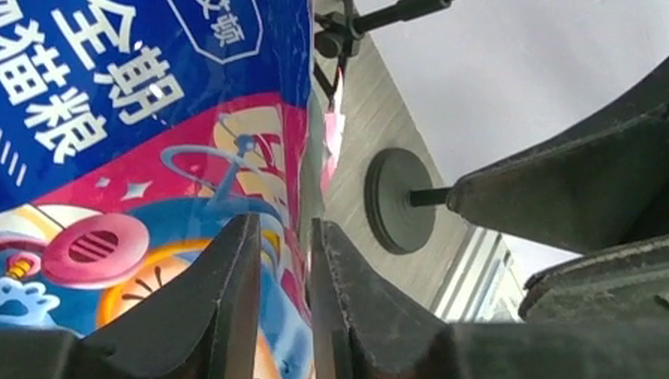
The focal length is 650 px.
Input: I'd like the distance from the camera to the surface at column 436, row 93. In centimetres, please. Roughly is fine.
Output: 77 cm
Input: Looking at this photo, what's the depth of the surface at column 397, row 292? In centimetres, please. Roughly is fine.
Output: 10 cm
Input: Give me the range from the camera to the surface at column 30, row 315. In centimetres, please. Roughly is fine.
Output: 21 cm
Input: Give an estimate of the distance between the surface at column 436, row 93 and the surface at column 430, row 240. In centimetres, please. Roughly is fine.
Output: 17 cm
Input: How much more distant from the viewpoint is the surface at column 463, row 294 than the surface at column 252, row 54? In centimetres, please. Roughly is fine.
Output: 60 cm
